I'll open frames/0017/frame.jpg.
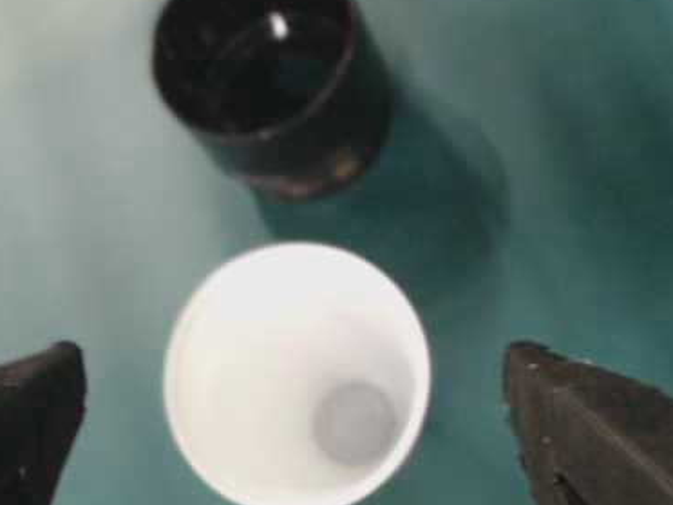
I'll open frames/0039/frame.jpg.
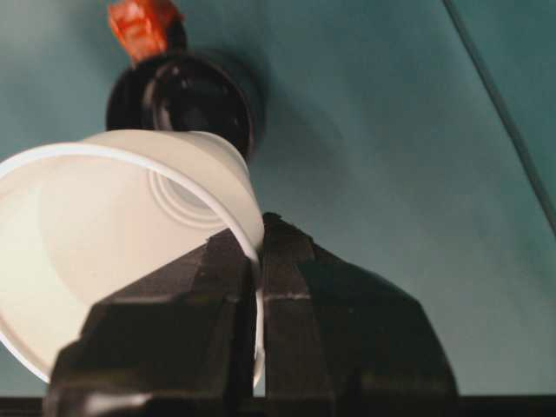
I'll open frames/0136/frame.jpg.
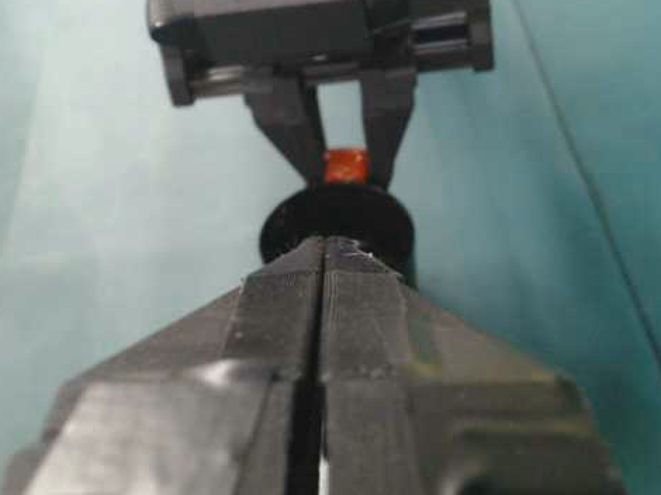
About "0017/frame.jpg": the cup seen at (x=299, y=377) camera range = 38.2 centimeters
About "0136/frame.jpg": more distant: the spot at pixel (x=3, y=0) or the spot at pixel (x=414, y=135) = the spot at pixel (x=3, y=0)
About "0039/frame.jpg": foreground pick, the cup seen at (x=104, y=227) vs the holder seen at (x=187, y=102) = the cup
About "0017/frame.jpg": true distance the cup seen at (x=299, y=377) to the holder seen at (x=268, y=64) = 12.1 centimeters
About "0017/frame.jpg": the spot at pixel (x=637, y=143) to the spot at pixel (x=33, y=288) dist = 23.0 centimeters
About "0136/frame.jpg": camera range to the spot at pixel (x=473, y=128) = 54.0 centimeters
